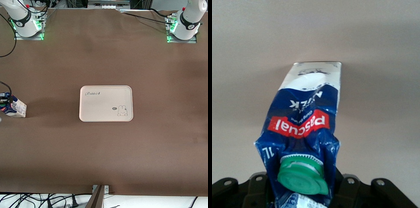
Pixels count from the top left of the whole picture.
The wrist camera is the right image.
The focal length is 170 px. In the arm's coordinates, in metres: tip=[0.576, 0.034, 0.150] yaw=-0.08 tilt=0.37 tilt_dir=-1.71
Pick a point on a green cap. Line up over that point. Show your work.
Green cap: at (301, 176)
Spot straight below the gripper: (311, 99)
Error right in the picture ≈ 0.002 m
Error up in the picture ≈ 0.044 m (measured in the arm's xy plane; from this camera angle, the point appears below the landing spot)
Picture right, in the arm's axes = (cos(yaw), sin(yaw)) = (cos(-0.08), sin(-0.08)) = (0.997, -0.080)
Picture up, in the arm's axes = (-sin(yaw), cos(yaw)) = (0.080, 0.997)
Move = error right · picture right + error up · picture up = 0.002 · (0.997, -0.080) + 0.044 · (0.080, 0.997) = (0.006, 0.044) m
Goal = tip + move = (0.576, 0.034) + (0.006, 0.044) = (0.582, 0.078) m
Length of the move = √(0.006² + 0.044²) = 0.044 m
Lined up before moving (within 0.02 m)? 0.044 ≥ 0.02, so no
